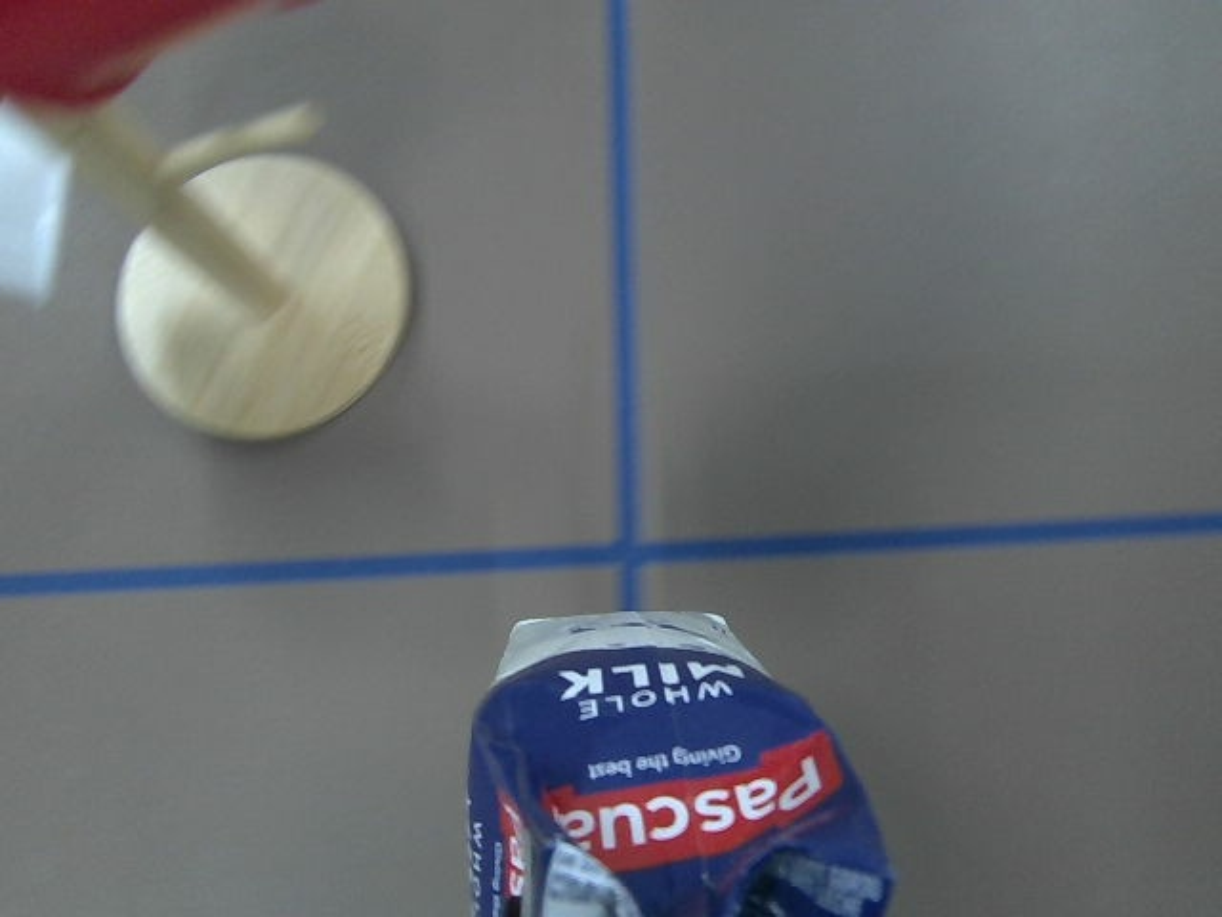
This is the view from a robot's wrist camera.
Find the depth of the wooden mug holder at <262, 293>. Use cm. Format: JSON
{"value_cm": 40.2}
